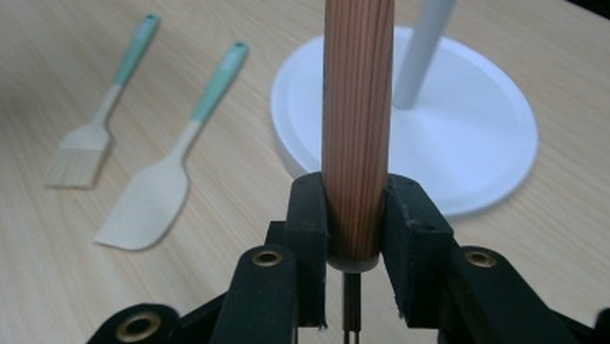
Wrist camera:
I need to know which of the spot at pixel 269,285 and the spot at pixel 174,272 is farther from the camera. Return JSON.
Answer: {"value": "spot at pixel 174,272"}
I need to know which of the spot at pixel 94,112 and the spot at pixel 405,218 is farther from the camera. Return JSON.
Answer: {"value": "spot at pixel 94,112"}
I need to know which of the spot at pixel 104,176 and the spot at pixel 594,49 is farther from the camera. Return JSON.
Answer: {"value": "spot at pixel 594,49"}
Give the depth of the spot at pixel 586,128 relative to the camera. [centimetres] Return JSON.
Answer: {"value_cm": 28.6}
distance the spot at pixel 269,285 and the spot at pixel 586,128
[centimetres] Return JSON.
Answer: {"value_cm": 33.4}
